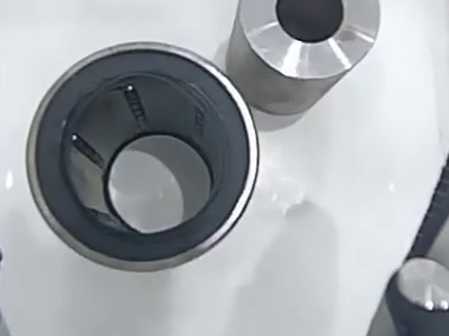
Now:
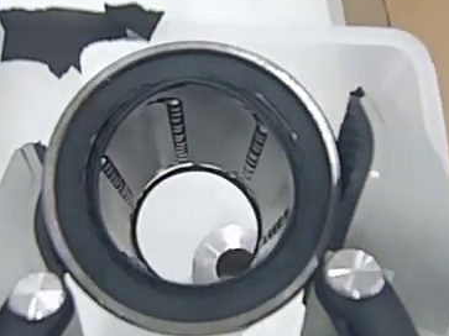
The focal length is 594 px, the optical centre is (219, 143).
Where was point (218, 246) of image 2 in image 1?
out of view
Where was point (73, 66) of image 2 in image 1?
out of view
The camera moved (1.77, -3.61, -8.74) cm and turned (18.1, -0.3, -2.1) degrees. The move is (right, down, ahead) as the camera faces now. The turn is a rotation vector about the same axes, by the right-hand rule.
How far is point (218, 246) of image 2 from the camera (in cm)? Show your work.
In image 1: out of view, so can't triangulate
Depth ≈ 25.1 cm
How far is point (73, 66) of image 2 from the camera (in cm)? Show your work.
In image 1: out of view, so can't triangulate
Depth ≈ 25.9 cm
